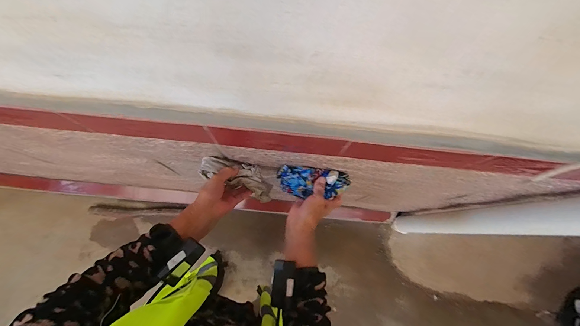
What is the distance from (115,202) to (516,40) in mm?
1607

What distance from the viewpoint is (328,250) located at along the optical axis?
4.579 feet

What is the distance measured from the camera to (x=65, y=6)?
185 millimetres

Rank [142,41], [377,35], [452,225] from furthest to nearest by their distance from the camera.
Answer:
[452,225] > [142,41] > [377,35]

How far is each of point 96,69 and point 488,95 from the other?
0.399m

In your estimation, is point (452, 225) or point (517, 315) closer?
point (452, 225)

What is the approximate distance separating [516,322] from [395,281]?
0.818 meters

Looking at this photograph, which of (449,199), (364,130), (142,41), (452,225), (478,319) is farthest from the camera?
(478,319)

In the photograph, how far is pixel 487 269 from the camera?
1.502 meters

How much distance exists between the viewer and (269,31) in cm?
19.0

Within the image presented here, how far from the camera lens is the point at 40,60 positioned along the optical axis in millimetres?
259

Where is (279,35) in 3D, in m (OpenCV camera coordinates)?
(-0.008, -0.098, 0.193)

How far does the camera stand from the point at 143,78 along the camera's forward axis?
0.275 meters

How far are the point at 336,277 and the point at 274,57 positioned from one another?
124.0 centimetres

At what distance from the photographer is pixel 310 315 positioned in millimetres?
388

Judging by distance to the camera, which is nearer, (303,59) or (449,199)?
(303,59)

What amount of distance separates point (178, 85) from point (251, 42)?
0.413ft

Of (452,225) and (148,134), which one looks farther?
(452,225)

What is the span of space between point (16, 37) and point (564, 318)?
7.040ft

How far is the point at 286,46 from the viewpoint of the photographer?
205 millimetres

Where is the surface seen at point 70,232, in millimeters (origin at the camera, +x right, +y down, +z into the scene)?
(-1135, 362, 1299)

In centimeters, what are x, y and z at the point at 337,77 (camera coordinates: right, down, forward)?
(4.5, -8.1, 24.0)

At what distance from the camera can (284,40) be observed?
0.198 metres
